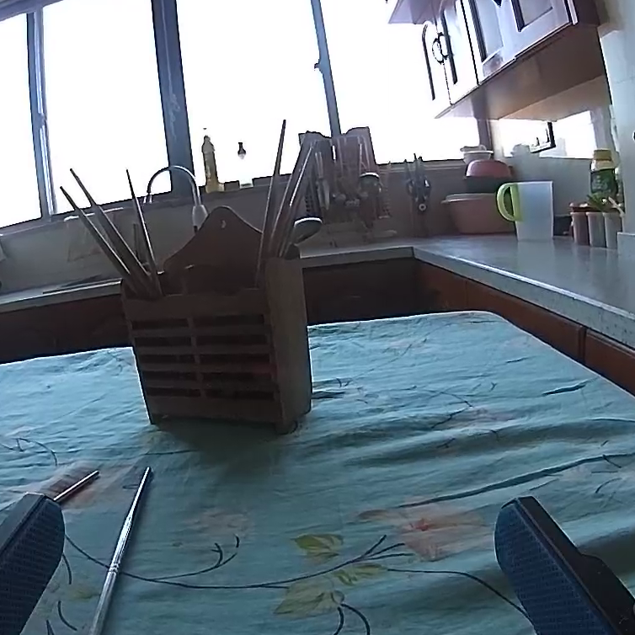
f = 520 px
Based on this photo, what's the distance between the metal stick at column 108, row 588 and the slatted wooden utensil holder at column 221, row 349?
around 0.223 m
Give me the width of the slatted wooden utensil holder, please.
around 0.157 m
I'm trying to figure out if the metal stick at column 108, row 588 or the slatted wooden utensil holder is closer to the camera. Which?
the metal stick
